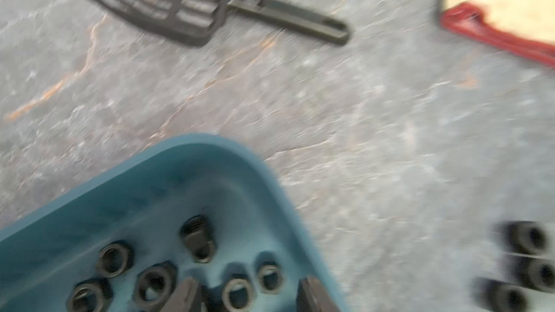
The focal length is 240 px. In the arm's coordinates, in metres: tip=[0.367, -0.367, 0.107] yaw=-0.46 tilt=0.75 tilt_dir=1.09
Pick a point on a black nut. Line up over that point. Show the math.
Black nut: pixel (88, 301)
Going straight down, the gripper lands at: (243, 260)
Offset right in the picture ≈ -0.107 m
Offset up in the picture ≈ -0.023 m
Picture right, in the arm's axes = (cos(yaw), sin(yaw)) = (cos(-0.46), sin(-0.46)) = (0.896, -0.444)
Picture up, in the arm's axes = (-sin(yaw), cos(yaw)) = (0.444, 0.896)
Move = offset right * picture right + offset up * picture up = -0.107 * (0.896, -0.444) + (-0.023) * (0.444, 0.896) = (-0.106, 0.027) m
Goal = tip + move = (0.367, -0.367) + (-0.106, 0.027) = (0.261, -0.340) m
Distance to move = sqrt((-0.106)^2 + 0.027^2) = 0.109 m
Lined up before moving (within 0.02 m)? 0.109 >= 0.02, so no
